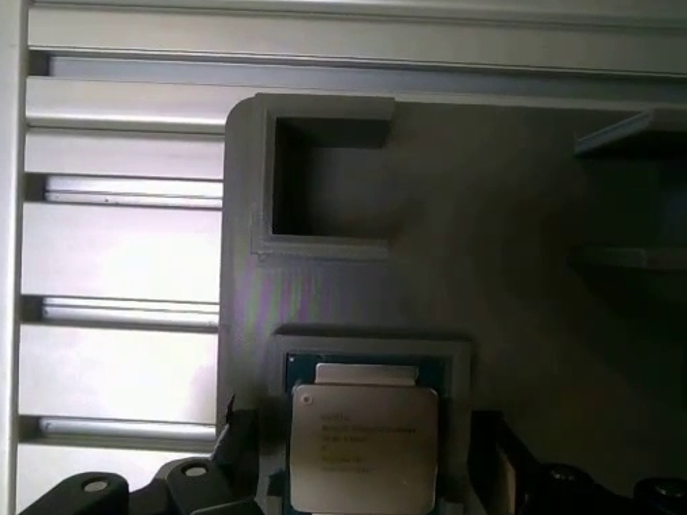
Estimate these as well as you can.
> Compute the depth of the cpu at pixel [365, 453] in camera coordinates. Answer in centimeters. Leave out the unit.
15.2
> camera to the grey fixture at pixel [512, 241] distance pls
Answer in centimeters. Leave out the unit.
16.6
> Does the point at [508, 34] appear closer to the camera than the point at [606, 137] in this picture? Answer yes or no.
no
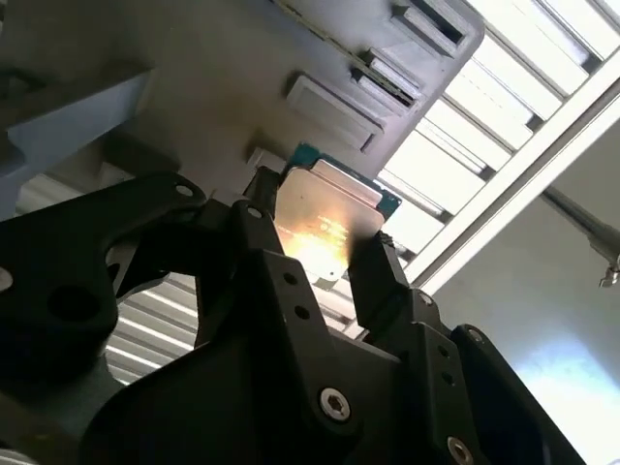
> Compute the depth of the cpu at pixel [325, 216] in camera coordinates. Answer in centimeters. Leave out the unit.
13.9
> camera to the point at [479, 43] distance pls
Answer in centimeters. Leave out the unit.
20.4
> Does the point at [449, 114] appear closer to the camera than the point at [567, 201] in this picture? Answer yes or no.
yes
